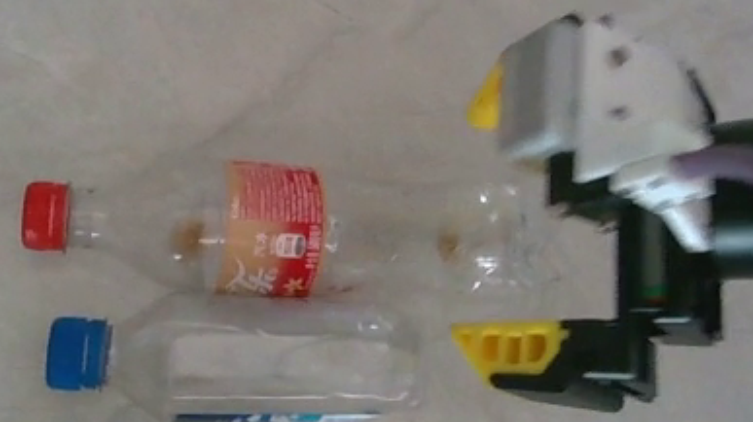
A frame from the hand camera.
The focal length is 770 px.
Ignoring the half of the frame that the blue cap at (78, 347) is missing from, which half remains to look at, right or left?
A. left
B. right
A. left
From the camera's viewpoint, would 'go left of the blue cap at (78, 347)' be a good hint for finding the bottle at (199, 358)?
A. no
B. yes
A. no
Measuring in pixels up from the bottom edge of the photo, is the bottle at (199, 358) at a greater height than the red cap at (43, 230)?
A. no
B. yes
A. no
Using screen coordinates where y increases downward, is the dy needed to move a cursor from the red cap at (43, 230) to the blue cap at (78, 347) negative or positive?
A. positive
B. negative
A. positive
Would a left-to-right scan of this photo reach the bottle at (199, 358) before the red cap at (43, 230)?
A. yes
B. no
B. no
